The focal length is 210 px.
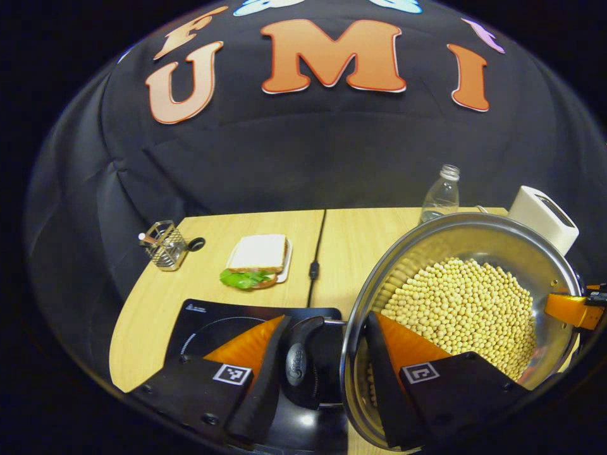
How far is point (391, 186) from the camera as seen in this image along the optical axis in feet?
1.749

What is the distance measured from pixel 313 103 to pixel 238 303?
0.519 meters

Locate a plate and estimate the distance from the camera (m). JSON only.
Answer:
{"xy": [286, 264], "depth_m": 0.410}

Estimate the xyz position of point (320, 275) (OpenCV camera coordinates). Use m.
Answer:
(0.033, 0.108, 0.390)

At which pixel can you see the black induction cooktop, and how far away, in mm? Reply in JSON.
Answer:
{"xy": [217, 319], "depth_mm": 279}

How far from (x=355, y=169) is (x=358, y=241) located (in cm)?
22.1

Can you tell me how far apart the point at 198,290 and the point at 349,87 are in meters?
0.622

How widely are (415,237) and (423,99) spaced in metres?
0.471

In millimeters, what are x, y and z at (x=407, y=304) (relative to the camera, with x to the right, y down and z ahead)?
(98, 84, 163)

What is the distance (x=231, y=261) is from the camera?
15.57 inches

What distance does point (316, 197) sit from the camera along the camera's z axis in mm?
583

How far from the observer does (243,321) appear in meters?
0.274

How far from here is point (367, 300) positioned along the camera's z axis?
0.124 metres

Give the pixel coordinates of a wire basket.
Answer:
(164,246)

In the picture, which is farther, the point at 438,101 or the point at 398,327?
the point at 438,101

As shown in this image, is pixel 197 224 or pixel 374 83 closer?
pixel 374 83

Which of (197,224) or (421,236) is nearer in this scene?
(421,236)

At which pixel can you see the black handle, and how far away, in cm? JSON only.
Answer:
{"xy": [300, 363], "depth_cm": 9.2}

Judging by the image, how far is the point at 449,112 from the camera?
13.87 inches

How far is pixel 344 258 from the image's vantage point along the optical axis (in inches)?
16.54

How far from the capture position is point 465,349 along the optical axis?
10.8 cm

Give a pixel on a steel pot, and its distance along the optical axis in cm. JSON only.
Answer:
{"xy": [477, 229], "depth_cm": 15.7}
